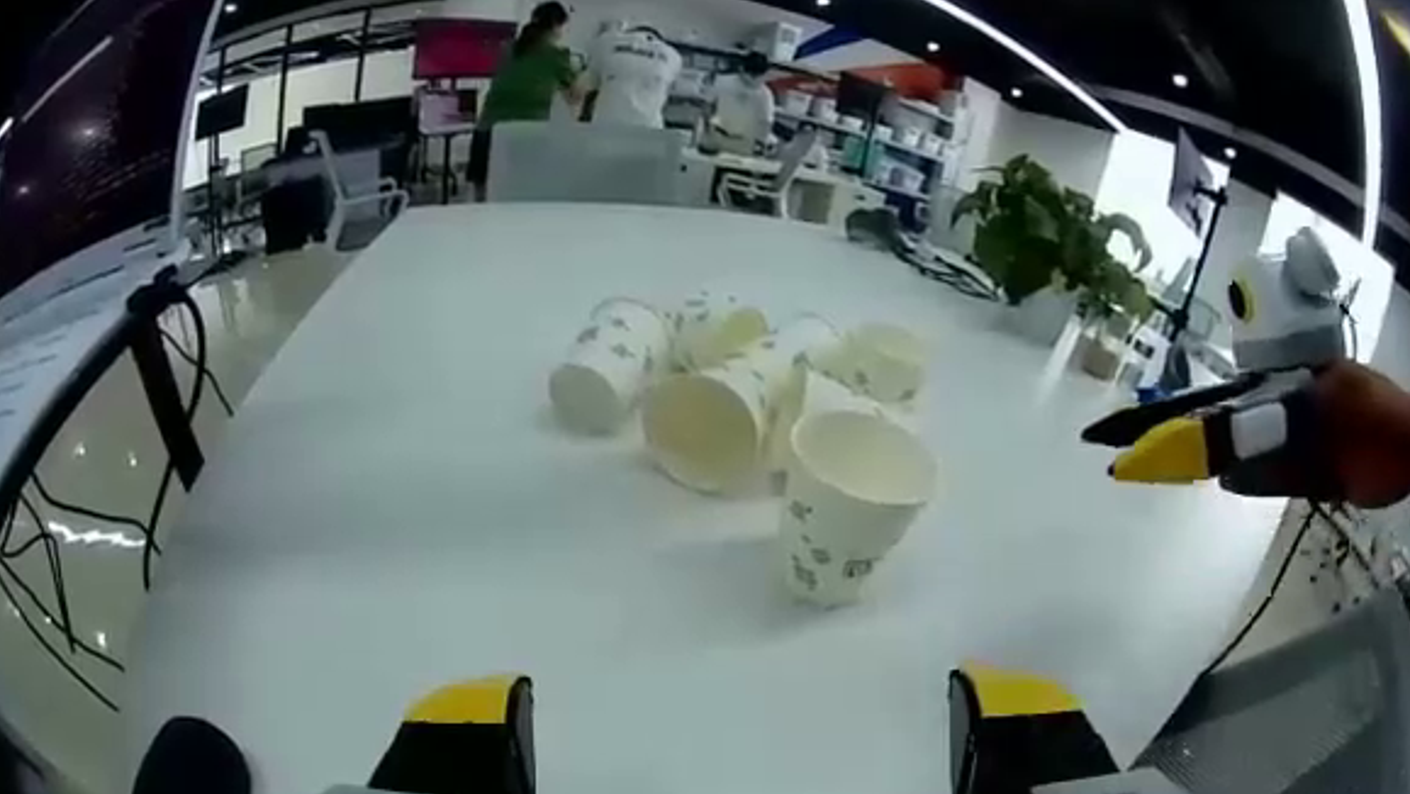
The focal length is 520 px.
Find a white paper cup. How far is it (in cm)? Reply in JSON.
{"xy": [880, 356], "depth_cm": 34.5}
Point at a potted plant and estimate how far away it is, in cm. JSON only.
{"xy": [1043, 239], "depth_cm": 67.0}
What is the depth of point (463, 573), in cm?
23.0
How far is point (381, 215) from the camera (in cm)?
169.9
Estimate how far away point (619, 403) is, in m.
0.324
